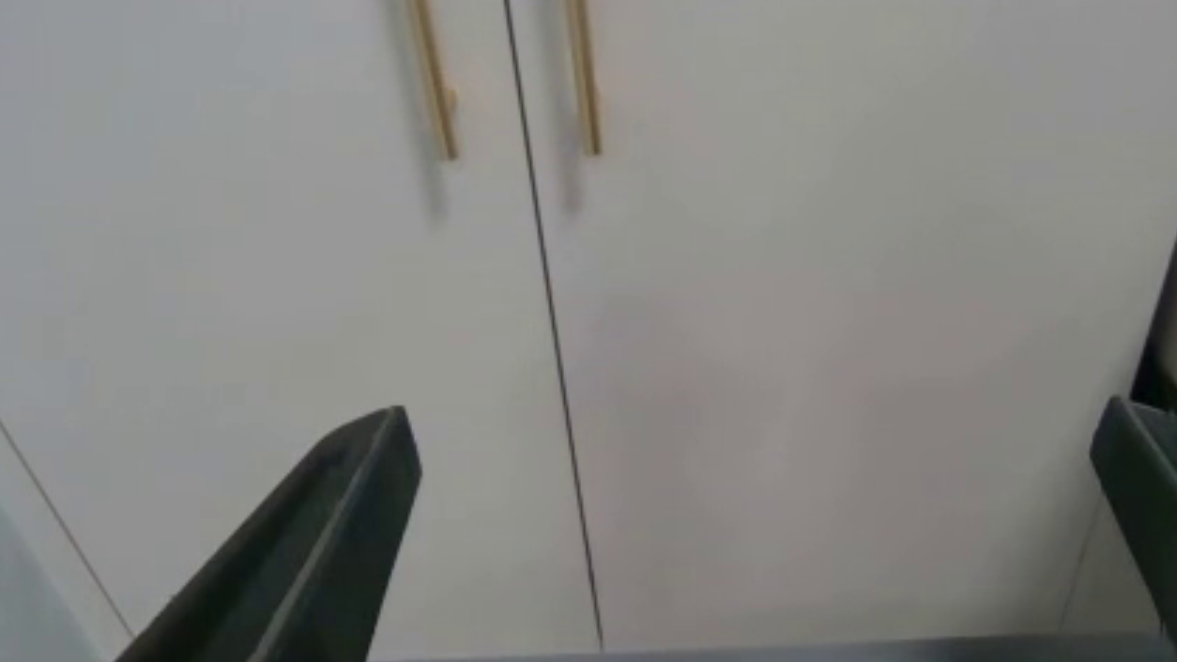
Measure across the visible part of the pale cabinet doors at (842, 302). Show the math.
True size ≈ 41.1 cm
Edge pixels: (556, 302), (1153, 302)
Size in pixels = 1153 - 556 = 597 px
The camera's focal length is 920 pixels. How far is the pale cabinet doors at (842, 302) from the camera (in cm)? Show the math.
Distance = focal length × true size / size in pixels = 920 × 41.1 / 597 = 63.3 cm
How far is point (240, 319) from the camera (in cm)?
60.4
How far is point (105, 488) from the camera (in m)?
0.69
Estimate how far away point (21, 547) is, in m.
0.71
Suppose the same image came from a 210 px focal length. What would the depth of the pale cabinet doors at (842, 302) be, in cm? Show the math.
Distance = focal length × true size / size in pixels = 210 × 41.1 / 597 = 14.5 cm
